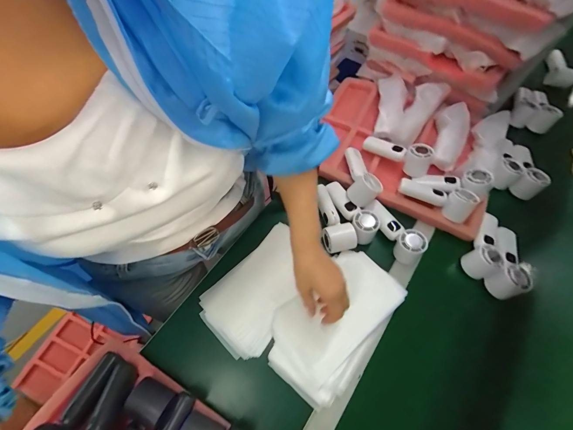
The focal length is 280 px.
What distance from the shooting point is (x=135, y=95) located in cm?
16.9

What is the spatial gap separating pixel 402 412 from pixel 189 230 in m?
0.48

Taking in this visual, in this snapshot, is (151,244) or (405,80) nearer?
(151,244)

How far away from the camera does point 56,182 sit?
6.22 inches

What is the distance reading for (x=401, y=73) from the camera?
0.75 metres

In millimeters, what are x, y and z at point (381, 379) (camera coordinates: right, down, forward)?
(174, 301, 515)

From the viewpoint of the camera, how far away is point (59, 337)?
1.15 m

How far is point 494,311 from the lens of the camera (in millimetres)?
562

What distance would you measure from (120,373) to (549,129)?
1.16 metres

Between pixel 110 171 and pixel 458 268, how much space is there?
0.67 metres

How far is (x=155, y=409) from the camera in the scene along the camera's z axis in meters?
0.41

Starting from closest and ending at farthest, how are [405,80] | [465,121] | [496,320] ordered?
[496,320], [465,121], [405,80]

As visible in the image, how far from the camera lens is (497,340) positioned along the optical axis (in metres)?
0.56

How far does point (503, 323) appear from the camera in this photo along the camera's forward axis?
0.55 meters

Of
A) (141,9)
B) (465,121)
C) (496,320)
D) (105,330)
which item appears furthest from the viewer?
(105,330)

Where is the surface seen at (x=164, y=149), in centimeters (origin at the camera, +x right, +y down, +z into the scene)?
(-9.2, -4.9, 21.2)

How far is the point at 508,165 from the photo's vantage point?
67.2cm

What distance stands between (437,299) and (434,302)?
11 millimetres

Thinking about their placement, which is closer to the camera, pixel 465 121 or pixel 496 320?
pixel 496 320

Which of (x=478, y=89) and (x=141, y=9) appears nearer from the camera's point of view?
(x=141, y=9)

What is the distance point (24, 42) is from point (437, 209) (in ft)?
2.19

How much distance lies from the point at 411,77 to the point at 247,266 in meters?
0.65

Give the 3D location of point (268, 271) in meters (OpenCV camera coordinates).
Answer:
(-0.037, 0.116, 0.580)
